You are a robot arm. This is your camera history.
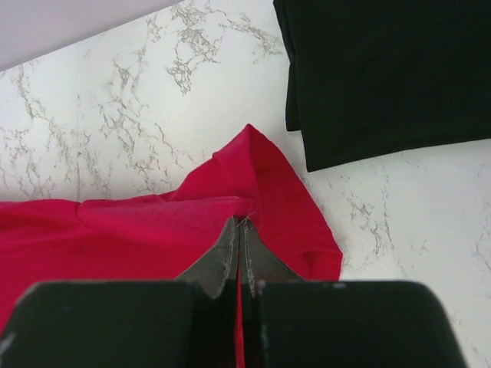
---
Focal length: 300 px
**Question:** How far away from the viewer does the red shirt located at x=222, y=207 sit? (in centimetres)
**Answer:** approx. 19.5 cm

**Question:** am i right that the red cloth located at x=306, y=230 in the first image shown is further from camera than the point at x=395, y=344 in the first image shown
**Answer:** yes

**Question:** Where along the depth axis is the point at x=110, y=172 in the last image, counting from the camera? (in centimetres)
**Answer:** approx. 34.7 cm

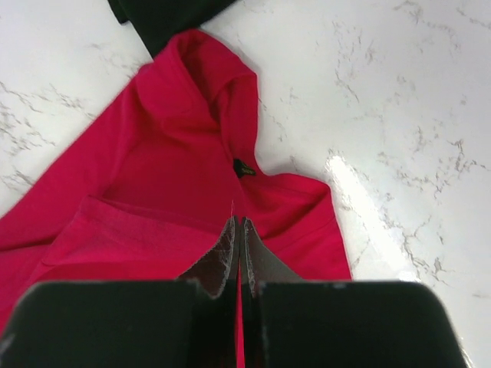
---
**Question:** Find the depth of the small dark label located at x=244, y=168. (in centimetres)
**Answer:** approx. 24.6 cm

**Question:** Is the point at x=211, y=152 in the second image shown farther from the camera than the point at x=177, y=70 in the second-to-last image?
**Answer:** no

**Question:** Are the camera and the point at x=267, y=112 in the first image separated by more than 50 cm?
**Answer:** no

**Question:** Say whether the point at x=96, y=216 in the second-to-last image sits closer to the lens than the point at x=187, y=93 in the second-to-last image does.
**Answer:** yes

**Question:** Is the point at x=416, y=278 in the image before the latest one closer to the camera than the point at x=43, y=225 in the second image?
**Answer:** yes

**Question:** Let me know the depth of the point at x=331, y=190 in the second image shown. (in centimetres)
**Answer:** approx. 24.2 cm

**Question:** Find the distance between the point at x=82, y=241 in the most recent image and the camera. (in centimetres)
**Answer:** approx. 28.3 cm

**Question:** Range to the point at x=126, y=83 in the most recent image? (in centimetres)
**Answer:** approx. 26.6 cm

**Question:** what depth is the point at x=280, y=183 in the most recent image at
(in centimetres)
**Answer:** approx. 24.6 cm

